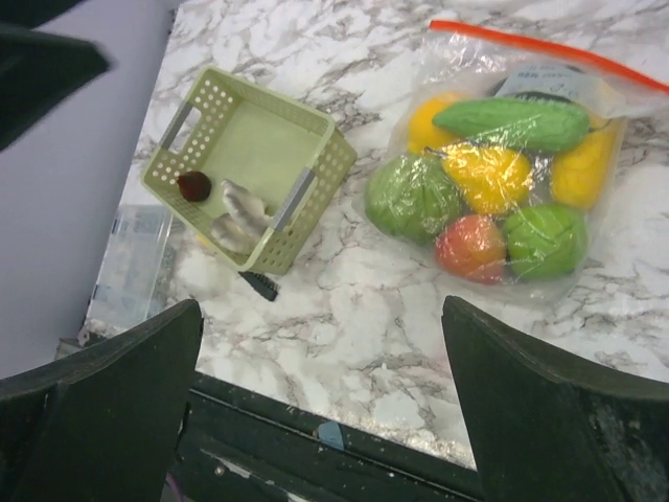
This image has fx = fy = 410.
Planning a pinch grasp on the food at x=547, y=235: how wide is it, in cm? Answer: roughly 6 centimeters
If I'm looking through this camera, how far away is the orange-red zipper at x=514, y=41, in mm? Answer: Estimated at 458 millimeters.
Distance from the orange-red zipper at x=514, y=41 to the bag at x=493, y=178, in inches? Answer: It's about 8 inches.
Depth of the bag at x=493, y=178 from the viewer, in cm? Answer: About 36 centimeters.
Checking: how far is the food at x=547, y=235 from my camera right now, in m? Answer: I'd estimate 0.34 meters.
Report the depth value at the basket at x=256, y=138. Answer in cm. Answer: I'd estimate 64 centimeters.
